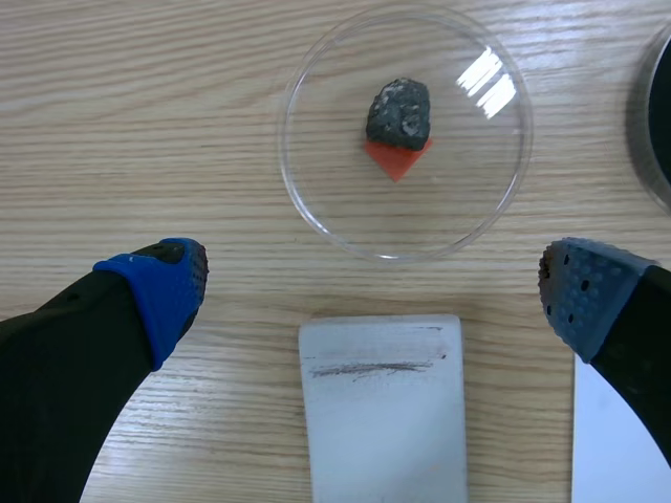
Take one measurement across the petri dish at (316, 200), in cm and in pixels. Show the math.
True size ≈ 9.6 cm
Edge pixels: (280, 132), (532, 132)
Apparent size = 532 - 280 = 252 px
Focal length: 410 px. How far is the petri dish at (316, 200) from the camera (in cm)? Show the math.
Depth = focal length · true size / apparent size = 410 · 9.6 / 252 = 15.6 cm
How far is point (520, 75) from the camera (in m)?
0.15
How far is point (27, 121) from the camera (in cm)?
18.2
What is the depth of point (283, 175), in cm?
16.7
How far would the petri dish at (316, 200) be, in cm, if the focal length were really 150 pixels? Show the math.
Depth = focal length · true size / apparent size = 150 · 9.6 / 252 = 5.7 cm
